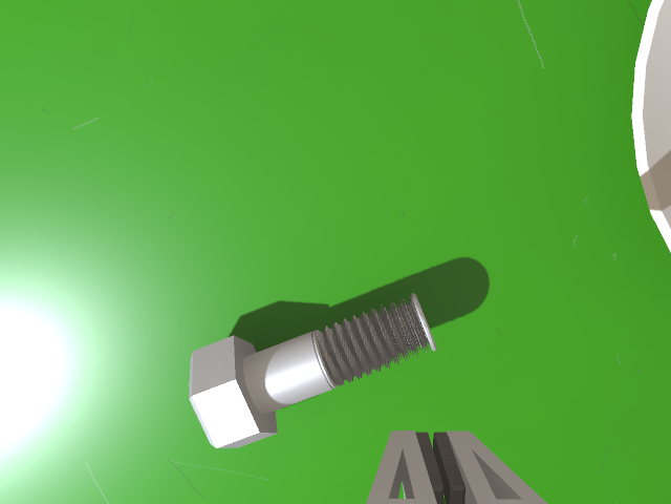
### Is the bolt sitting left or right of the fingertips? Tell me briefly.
Hmm, left.

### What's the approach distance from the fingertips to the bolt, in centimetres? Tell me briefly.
7.0 centimetres more.

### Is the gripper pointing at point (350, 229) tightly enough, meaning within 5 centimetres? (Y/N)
Y

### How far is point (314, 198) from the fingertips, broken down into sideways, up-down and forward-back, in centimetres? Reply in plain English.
Approximately 2.5 centimetres to the left, 3.3 centimetres up and 9.6 centimetres forward.

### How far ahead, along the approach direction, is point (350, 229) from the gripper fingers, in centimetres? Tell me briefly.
Close to 9.5 centimetres.

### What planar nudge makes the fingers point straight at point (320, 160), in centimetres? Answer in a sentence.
Correction is 2.3 centimetres to the left and 4.5 centimetres up.

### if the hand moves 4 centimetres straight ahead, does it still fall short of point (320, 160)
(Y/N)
Y

